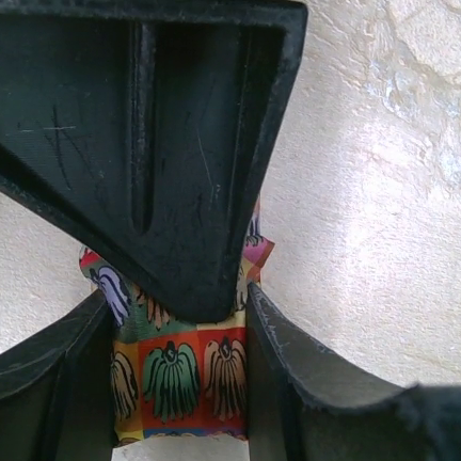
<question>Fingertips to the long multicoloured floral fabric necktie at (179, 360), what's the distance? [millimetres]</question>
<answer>Around 37 mm, I'd say.</answer>
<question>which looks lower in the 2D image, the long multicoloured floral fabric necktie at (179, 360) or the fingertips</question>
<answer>The long multicoloured floral fabric necktie at (179, 360) is lower in the 2D image.</answer>
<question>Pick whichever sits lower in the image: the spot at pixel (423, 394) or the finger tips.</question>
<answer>In the image, the spot at pixel (423, 394) appears lower than the finger tips.</answer>
